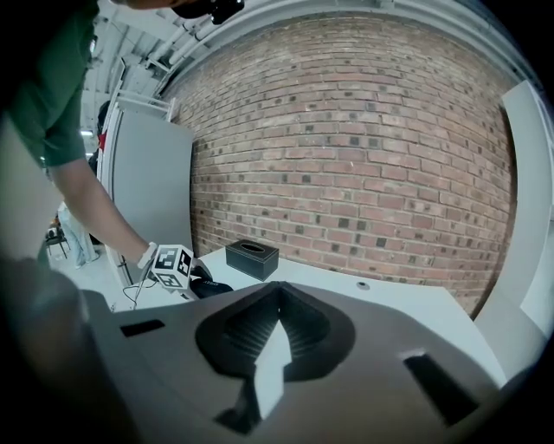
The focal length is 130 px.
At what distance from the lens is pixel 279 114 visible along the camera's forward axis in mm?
557

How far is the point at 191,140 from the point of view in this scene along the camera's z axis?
0.738 metres

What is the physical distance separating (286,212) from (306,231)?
12.9cm

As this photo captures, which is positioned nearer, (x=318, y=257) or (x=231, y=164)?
(x=318, y=257)

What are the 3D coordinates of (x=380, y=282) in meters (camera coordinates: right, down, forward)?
(0.450, 0.279, 0.461)

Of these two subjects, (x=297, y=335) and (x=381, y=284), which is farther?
(x=381, y=284)

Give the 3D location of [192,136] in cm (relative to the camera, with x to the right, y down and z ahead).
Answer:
(-60.7, -58.1, 73.5)

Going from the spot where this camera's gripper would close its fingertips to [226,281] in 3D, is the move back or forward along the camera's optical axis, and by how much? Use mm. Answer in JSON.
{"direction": "forward", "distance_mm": 333}

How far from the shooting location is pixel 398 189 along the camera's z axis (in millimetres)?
416

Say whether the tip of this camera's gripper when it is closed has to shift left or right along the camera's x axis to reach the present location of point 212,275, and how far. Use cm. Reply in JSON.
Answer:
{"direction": "left", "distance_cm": 25.6}

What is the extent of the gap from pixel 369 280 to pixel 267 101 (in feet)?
3.334

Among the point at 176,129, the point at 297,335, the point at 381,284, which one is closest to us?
the point at 297,335

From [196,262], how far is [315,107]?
2.551ft

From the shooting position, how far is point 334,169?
1.674ft

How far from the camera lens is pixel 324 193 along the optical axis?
54.6cm

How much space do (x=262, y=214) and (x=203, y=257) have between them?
1.227 feet

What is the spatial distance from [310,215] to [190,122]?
1.238 meters

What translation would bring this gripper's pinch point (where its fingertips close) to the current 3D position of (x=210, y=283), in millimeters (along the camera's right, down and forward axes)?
(-195, 137, 234)

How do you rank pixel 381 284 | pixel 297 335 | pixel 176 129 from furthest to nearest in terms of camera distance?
1. pixel 176 129
2. pixel 381 284
3. pixel 297 335

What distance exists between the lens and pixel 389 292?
15.32 inches

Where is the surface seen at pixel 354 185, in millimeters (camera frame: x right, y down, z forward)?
(312, -140, 489)

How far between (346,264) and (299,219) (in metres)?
0.308

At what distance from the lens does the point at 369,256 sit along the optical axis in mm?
502

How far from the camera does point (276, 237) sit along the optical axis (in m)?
0.672

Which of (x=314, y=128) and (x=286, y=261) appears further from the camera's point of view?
(x=286, y=261)

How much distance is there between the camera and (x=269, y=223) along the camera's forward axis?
67.5cm

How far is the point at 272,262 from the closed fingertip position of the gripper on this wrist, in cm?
41.8
